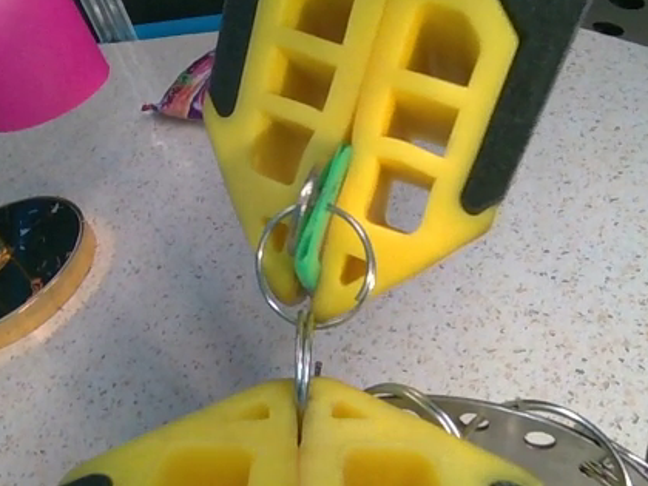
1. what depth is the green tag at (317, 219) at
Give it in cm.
9.5
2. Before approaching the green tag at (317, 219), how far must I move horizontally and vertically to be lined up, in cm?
right 0.2, up 2.6
